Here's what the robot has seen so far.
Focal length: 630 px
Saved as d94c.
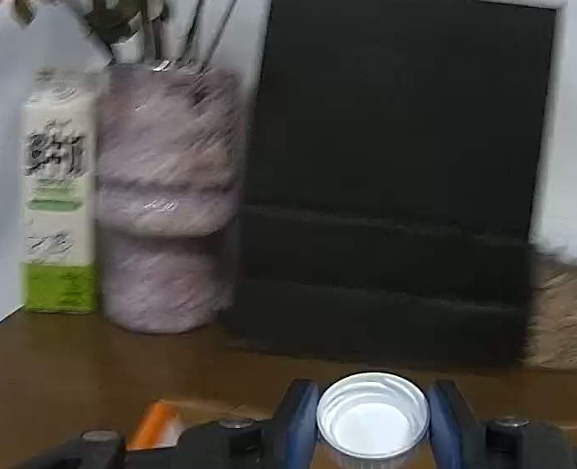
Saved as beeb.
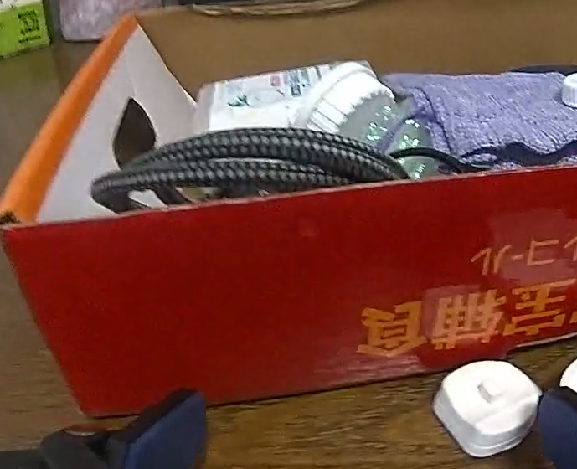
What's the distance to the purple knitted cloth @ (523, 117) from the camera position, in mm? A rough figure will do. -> 190 mm
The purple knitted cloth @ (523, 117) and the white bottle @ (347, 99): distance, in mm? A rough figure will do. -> 62 mm
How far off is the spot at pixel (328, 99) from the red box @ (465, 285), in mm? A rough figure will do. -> 91 mm
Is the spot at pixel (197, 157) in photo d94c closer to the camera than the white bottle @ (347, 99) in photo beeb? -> no
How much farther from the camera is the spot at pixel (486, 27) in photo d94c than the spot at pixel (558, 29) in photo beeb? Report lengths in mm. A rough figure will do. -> 130 mm
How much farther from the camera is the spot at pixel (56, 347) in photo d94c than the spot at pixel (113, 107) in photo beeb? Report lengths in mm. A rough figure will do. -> 265 mm
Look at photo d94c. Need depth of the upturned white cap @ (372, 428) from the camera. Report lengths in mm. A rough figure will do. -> 138 mm
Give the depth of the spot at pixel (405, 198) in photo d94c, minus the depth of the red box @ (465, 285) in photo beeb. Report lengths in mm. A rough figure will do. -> 356 mm
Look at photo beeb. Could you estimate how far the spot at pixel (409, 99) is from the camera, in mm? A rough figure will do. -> 208 mm
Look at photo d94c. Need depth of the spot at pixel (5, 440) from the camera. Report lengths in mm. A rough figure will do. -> 362 mm
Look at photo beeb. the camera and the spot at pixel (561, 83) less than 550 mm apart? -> yes
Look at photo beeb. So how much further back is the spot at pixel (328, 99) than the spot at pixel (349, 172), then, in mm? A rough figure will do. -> 76 mm
